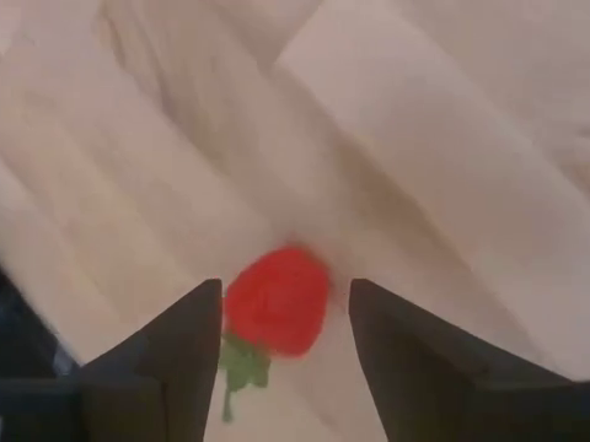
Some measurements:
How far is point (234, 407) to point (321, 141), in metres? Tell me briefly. The direct distance between point (234, 407) and point (321, 141) works out to 0.140 m.
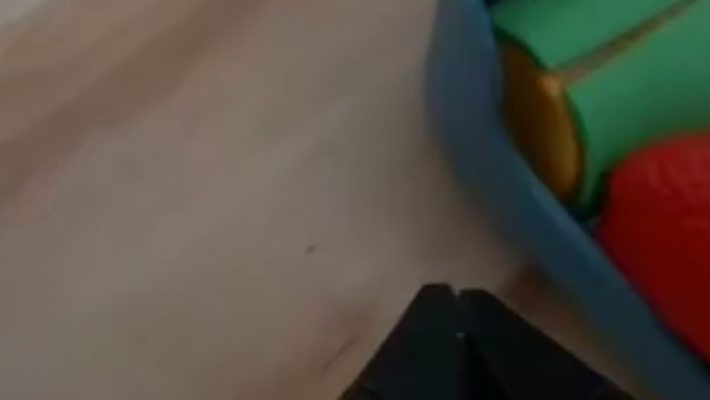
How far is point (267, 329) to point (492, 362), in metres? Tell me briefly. The direct distance between point (267, 329) and point (492, 362) works out to 0.068 m.
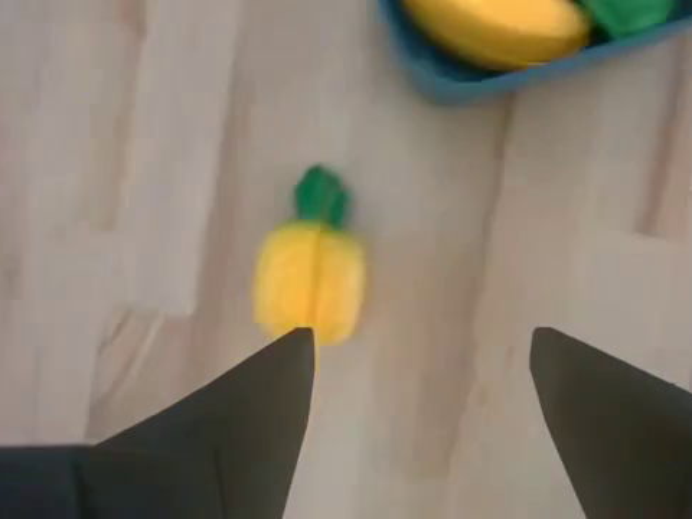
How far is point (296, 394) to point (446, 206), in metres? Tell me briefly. The direct distance between point (296, 394) and point (446, 206) works out to 0.158 m.
